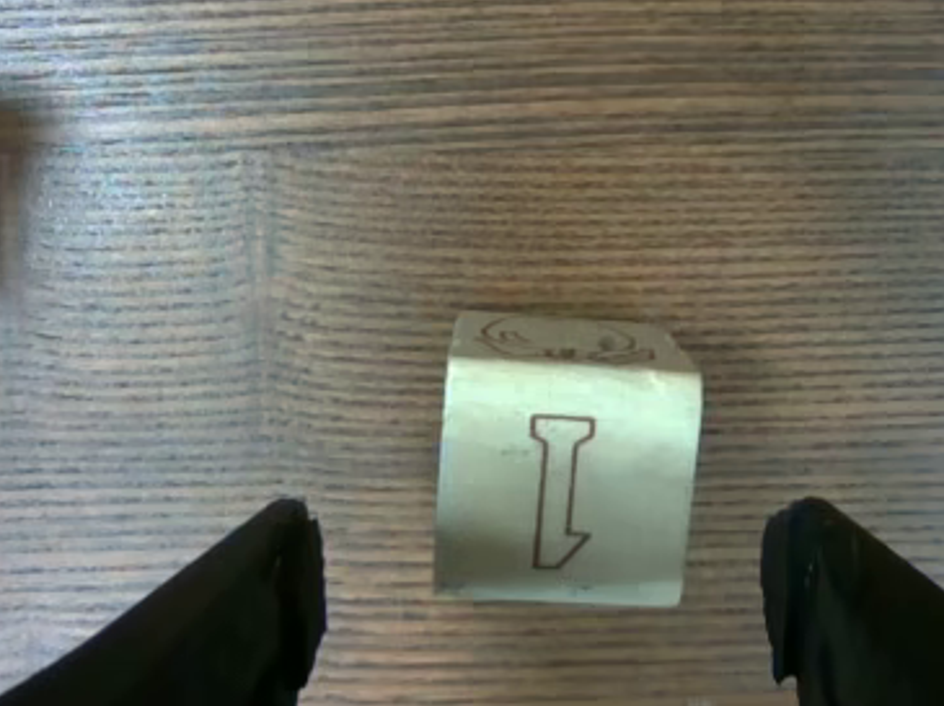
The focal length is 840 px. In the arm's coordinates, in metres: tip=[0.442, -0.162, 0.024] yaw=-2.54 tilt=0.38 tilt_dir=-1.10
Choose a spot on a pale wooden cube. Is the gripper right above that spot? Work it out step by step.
Pale wooden cube: pixel (570, 425)
Going straight down, the gripper lands at: (547, 532)
Gap right in the image ~ 0.003 m
Gap up in the image ~ 0.013 m
Image right, in the arm's axes = (cos(yaw), sin(yaw)) = (cos(-2.54), sin(-2.54)) = (-0.824, -0.566)
Image up, in the arm's axes = (-sin(yaw), cos(yaw)) = (0.566, -0.824)
Move = gap right * image right + gap up * image up = 0.003 * (-0.824, -0.566) + 0.013 * (0.566, -0.824) = (0.005, -0.012) m
Goal = tip + move = (0.442, -0.162) + (0.005, -0.012) = (0.447, -0.174) m
Distance to move = sqrt(0.005**2 + (-0.012)**2) = 0.013 m
Lined up (within 0.02 m)? 0.013 < 0.02, so yes
